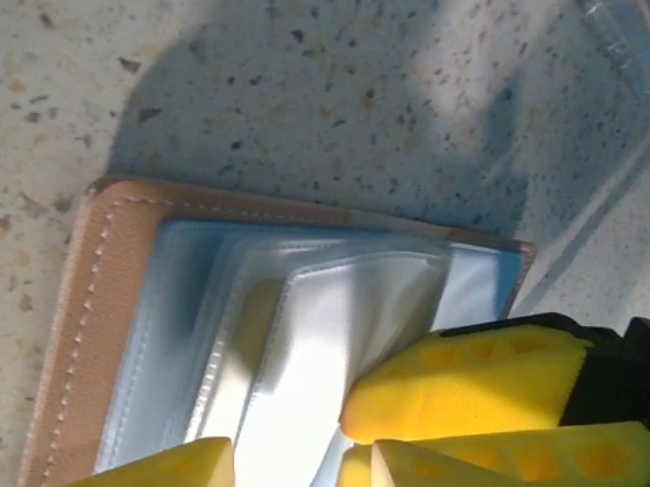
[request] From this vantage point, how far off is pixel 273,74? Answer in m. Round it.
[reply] Around 0.09 m.
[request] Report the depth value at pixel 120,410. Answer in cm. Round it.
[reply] It's 9 cm away.
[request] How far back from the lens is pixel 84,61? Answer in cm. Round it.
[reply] Somewhere near 7 cm.
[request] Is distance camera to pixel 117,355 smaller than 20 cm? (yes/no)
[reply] yes
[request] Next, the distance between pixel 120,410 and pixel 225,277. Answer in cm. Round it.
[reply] Approximately 3 cm.
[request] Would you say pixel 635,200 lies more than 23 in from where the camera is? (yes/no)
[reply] no
